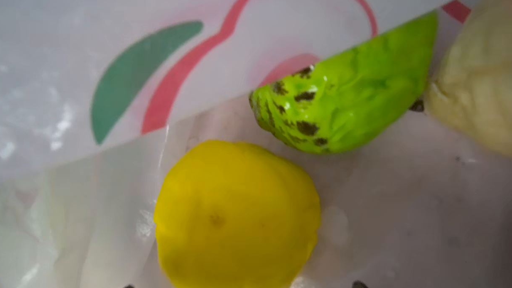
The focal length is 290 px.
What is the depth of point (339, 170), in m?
0.144
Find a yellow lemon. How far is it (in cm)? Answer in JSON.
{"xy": [236, 216], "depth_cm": 10.9}
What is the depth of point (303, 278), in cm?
14.0
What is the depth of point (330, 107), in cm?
9.7
